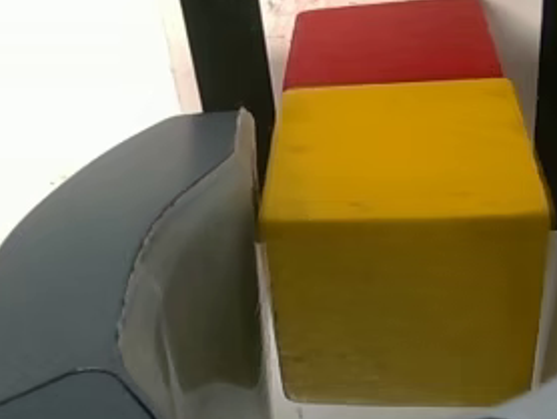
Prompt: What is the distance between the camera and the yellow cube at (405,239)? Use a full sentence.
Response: Looking through the camera, the yellow cube at (405,239) is about 11.0 cm away.

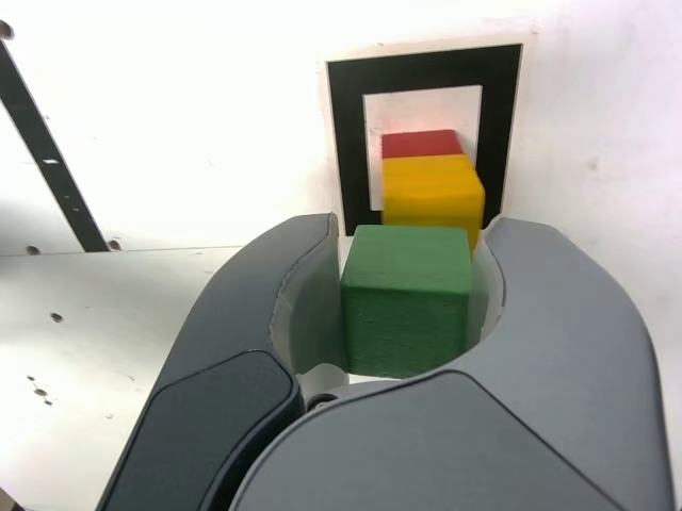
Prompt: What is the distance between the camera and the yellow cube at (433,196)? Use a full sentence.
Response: Looking through the camera, the yellow cube at (433,196) is about 16.9 cm away.

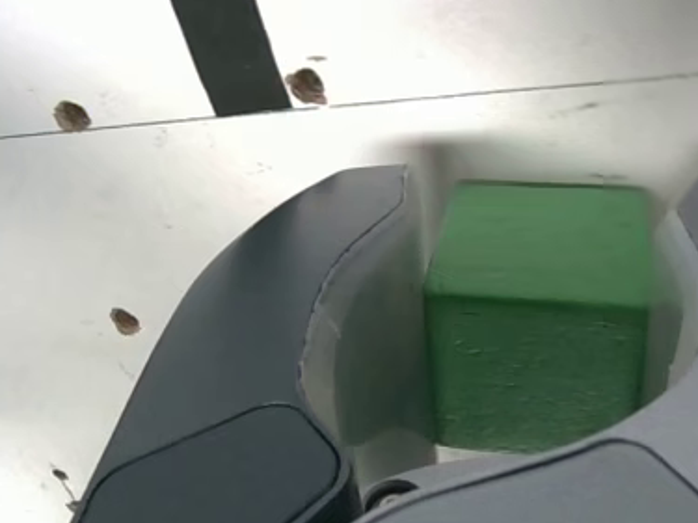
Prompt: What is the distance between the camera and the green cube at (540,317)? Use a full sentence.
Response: Looking through the camera, the green cube at (540,317) is about 11.9 cm away.

